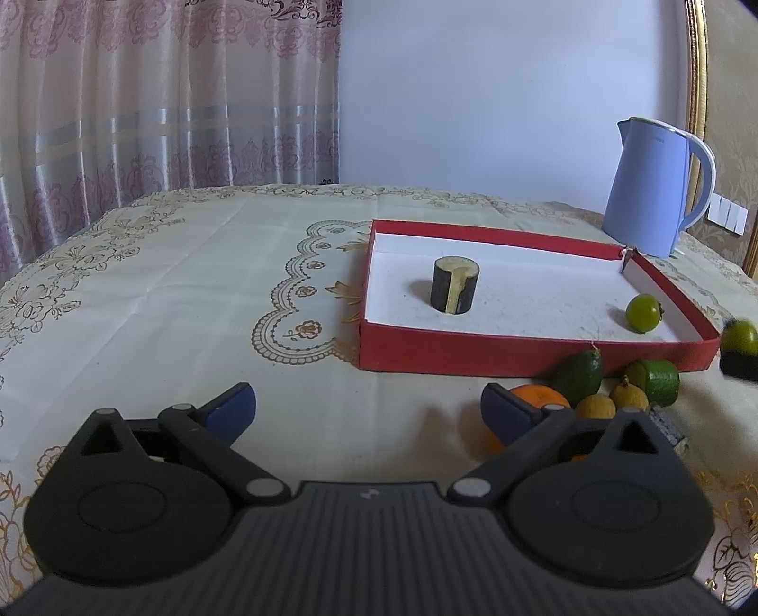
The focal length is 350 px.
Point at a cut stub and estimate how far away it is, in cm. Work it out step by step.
Position in the image: (454, 283)
Endpoints: (451, 314), (458, 256)
Size in the image = sqrt((458 - 451)^2 + (314 - 256)^2) = 58 px
True size: about 4.6 cm
Depth = focal length * true size / size in the image = 350 * 4.6 / 58 = 27.8 cm
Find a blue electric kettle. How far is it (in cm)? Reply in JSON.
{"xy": [645, 217], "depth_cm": 44.7}
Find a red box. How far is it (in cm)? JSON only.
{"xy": [580, 270], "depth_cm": 35.4}
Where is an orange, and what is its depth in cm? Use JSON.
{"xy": [545, 394], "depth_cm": 15.4}
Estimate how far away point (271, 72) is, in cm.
92.5
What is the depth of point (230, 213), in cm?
47.4
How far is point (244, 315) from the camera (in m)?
0.26
